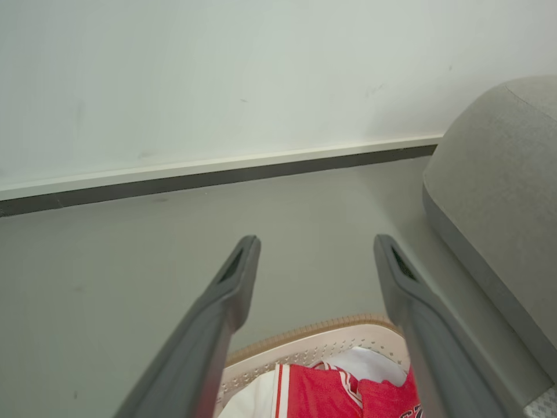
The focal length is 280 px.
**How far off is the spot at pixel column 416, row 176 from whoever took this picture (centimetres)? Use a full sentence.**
Along the camera's viewing axis, the spot at pixel column 416, row 176 is 74.9 centimetres out.

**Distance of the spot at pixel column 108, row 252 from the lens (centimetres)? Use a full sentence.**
Looking through the camera, the spot at pixel column 108, row 252 is about 55.6 centimetres away.

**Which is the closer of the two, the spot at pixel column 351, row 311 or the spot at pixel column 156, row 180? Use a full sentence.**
Of the spot at pixel column 351, row 311 and the spot at pixel column 156, row 180, the shallower in depth is the spot at pixel column 351, row 311.

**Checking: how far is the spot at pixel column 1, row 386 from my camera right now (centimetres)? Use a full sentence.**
Relative to the camera, the spot at pixel column 1, row 386 sits at a depth of 39.5 centimetres.

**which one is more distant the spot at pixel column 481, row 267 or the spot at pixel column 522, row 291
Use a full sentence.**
For the spot at pixel column 481, row 267 versus the spot at pixel column 522, row 291, the deeper object is the spot at pixel column 481, row 267.

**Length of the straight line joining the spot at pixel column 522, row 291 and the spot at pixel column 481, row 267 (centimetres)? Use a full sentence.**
The spot at pixel column 522, row 291 and the spot at pixel column 481, row 267 sit about 7.8 centimetres from each other.

